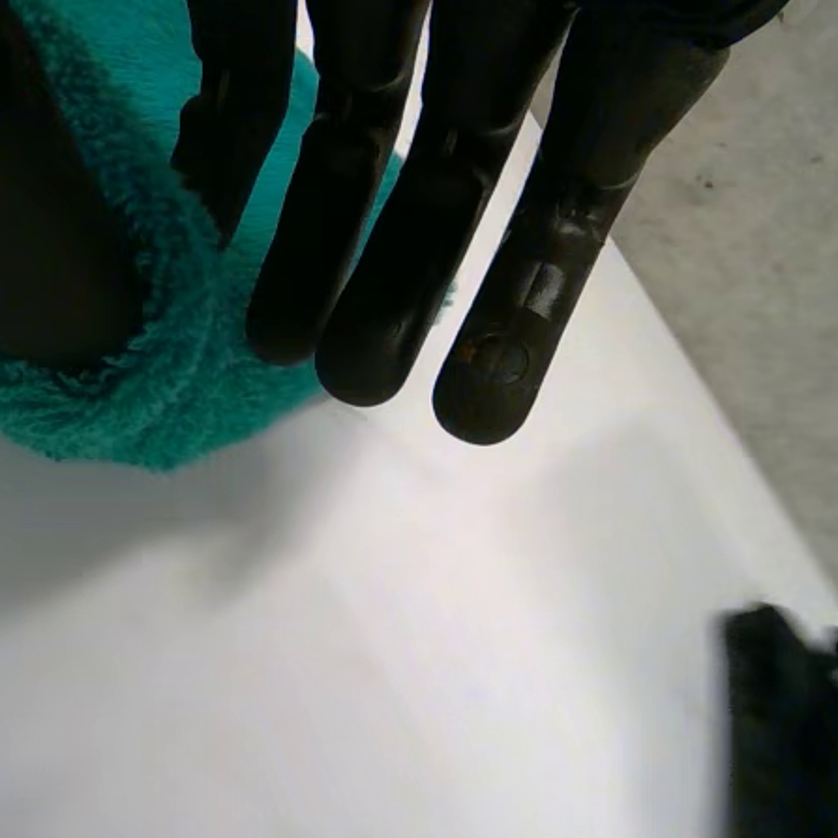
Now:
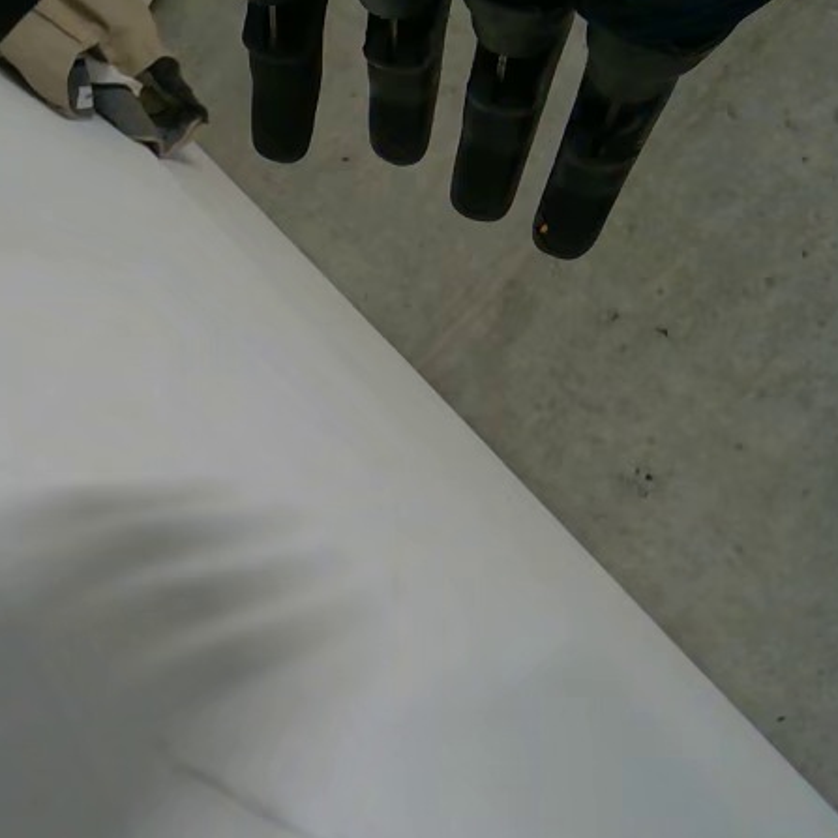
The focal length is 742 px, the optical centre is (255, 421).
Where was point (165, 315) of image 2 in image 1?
out of view
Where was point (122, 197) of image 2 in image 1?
out of view
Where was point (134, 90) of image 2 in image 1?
out of view
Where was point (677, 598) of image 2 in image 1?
[699, 311]
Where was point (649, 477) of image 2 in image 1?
[708, 185]
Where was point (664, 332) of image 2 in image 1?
[779, 16]
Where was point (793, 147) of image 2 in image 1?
out of view
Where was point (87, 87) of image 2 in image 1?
out of view
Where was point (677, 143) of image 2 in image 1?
out of view
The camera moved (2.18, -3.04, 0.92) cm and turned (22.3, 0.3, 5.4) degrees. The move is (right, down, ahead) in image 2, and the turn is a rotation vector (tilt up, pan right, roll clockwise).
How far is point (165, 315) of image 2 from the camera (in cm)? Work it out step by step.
Same point in image 1: out of view, so can't triangulate
Depth by eye ≈ 40.3 cm
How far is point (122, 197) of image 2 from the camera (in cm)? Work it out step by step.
Same point in image 1: out of view, so can't triangulate
Depth by eye ≈ 51.3 cm
